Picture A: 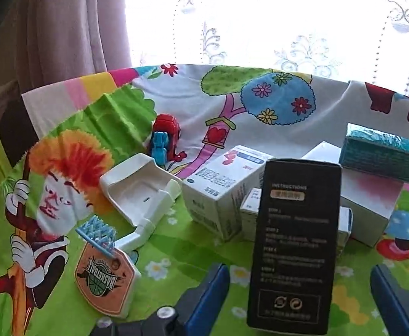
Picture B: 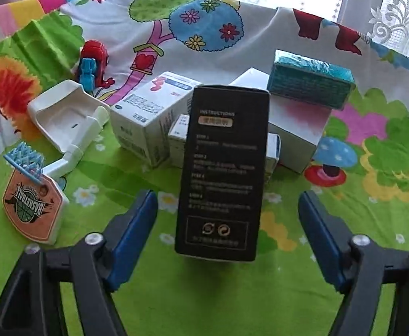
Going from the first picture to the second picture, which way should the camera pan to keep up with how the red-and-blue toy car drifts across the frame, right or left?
Left
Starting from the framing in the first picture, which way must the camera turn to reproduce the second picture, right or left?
Right
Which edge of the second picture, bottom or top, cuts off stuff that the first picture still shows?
Top
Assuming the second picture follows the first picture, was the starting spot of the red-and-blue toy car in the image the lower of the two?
Yes
